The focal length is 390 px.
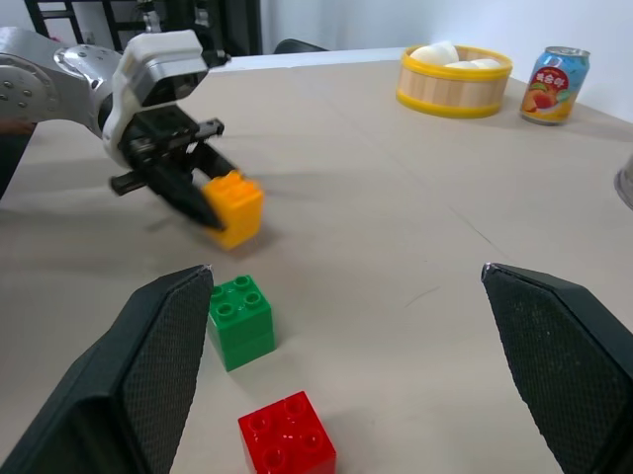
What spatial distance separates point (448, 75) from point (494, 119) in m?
0.09

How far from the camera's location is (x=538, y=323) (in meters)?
0.08

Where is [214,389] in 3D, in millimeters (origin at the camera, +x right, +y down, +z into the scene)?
(-55, 87, 221)

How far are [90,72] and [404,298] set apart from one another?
0.29 m

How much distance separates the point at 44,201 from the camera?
0.36 metres

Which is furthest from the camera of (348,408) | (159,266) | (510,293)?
(159,266)

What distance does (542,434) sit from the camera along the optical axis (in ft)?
0.25

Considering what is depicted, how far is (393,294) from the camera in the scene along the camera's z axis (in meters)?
0.28

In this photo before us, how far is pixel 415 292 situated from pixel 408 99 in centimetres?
42.2

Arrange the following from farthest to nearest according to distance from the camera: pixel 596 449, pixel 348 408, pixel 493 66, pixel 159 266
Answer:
pixel 493 66 → pixel 159 266 → pixel 348 408 → pixel 596 449

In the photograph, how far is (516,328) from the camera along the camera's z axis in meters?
0.09

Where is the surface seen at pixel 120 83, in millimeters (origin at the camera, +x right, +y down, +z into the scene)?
(-129, -103, 263)

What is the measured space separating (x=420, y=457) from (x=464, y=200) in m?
0.26

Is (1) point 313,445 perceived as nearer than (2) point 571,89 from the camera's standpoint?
Yes

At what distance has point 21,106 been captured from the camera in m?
0.30

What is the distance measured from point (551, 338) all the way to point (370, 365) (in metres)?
0.17

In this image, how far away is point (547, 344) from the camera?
7.6 centimetres

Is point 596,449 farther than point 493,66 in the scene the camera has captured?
No

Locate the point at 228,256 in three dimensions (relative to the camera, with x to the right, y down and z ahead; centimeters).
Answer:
(-6.4, 1.6, 30.6)

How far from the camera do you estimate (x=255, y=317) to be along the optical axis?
0.713ft

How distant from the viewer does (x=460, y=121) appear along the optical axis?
553 millimetres

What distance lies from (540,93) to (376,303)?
0.46 m

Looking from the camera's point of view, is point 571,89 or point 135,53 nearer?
point 135,53
